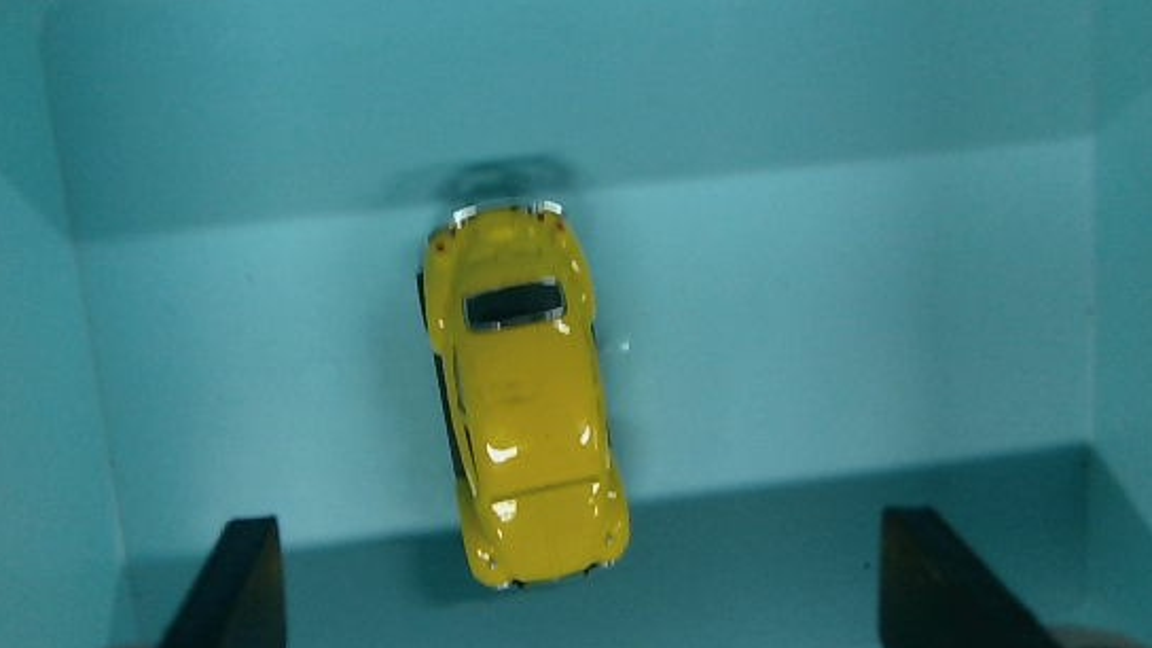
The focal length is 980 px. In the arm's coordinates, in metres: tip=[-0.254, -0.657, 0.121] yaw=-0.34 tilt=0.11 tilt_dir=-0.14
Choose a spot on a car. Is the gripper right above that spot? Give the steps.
Car: pixel (505, 280)
Spot straight below the gripper: (516, 386)
Error right in the picture ≈ -0.002 m
Error up in the picture ≈ 0.026 m
Picture right, in the arm's axes = (cos(yaw), sin(yaw)) = (cos(-0.34), sin(-0.34)) = (0.943, -0.333)
Picture up, in the arm's axes = (-sin(yaw), cos(yaw)) = (0.333, 0.943)
Move = error right × picture right + error up × picture up = -0.002 × (0.943, -0.333) + 0.026 × (0.333, 0.943) = (0.007, 0.025) m
New position = tip + move = (-0.254, -0.657) + (0.007, 0.025) = (-0.247, -0.632) m
Distance to move = √(0.007² + 0.025²) = 0.026 m
Lined up (within 0.02 m)? 0.026 ≥ 0.02, so no
